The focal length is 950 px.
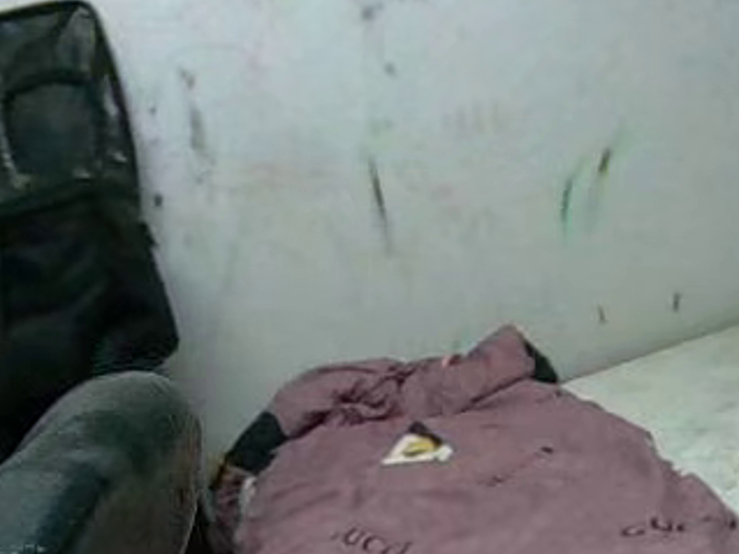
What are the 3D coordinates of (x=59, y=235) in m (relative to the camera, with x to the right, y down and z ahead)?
(-0.324, -0.041, 1.024)

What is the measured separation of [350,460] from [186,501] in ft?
3.527

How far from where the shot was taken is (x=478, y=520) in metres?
0.871

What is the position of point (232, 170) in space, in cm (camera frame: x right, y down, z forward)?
(-19.7, -15.3, 142.1)

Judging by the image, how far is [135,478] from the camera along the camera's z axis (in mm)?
81

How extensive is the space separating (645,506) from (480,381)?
0.532 m

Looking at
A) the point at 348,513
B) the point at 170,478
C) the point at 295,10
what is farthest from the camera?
the point at 295,10

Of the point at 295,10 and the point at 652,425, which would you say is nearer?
the point at 652,425

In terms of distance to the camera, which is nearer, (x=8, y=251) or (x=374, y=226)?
(x=8, y=251)

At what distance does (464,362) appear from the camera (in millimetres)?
1359

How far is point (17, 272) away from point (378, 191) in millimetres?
580

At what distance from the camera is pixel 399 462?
107.4 cm

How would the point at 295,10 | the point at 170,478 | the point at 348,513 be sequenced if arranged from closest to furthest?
the point at 170,478 < the point at 348,513 < the point at 295,10

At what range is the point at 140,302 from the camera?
1.099m

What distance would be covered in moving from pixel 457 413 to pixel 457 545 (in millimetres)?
460

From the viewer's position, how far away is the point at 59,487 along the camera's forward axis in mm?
72

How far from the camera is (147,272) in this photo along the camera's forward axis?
3.695ft

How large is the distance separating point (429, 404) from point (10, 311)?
0.560 meters

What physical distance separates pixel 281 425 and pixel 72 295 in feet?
1.353

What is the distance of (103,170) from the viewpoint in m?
1.385

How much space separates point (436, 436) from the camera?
1135 millimetres

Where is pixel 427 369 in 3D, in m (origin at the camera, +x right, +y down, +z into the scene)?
(0.086, 0.137, 1.378)
